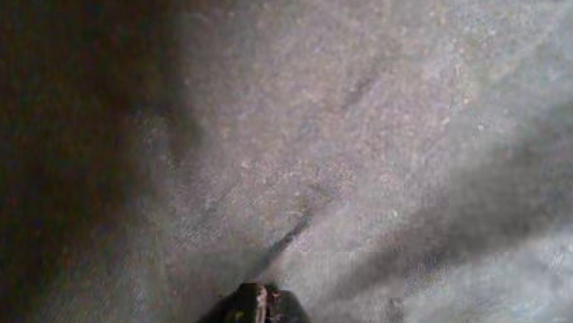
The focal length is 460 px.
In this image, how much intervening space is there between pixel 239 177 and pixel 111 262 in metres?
0.03

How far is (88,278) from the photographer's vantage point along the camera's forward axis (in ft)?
0.27

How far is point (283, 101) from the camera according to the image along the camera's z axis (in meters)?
0.09

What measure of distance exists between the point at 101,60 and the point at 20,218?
0.094ft

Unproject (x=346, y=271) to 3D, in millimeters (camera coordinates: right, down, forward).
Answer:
(14, 26, 113)

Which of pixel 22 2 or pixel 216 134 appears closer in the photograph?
pixel 22 2

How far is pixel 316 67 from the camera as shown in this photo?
0.10 meters

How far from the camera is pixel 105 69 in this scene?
0.07m

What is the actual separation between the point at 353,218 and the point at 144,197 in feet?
0.17

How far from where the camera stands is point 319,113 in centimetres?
9.9

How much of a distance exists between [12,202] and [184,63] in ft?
0.12

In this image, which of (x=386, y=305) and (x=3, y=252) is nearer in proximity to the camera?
(x=3, y=252)

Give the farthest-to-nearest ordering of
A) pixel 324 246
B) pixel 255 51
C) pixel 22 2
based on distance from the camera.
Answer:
pixel 324 246, pixel 255 51, pixel 22 2

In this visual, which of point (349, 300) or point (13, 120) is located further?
point (349, 300)

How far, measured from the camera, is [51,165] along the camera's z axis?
0.07 meters

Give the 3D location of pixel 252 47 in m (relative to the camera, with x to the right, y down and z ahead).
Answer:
(-0.007, -0.022, 0.087)

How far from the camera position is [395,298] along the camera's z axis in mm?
122

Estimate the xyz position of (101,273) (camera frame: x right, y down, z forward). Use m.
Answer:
(-0.033, 0.020, 0.082)

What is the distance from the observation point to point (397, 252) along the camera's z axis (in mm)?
121

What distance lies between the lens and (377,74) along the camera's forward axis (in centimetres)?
10.5

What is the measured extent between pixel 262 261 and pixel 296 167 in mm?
22

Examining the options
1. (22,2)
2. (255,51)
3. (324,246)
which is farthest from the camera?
(324,246)

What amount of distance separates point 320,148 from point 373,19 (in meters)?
0.03
